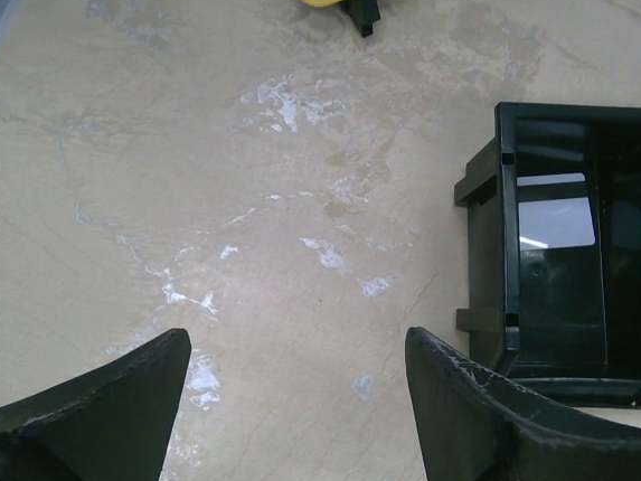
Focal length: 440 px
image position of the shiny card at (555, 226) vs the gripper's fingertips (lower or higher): higher
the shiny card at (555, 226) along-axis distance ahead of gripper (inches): 5.9
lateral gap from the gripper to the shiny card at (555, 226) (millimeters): 181 to the right
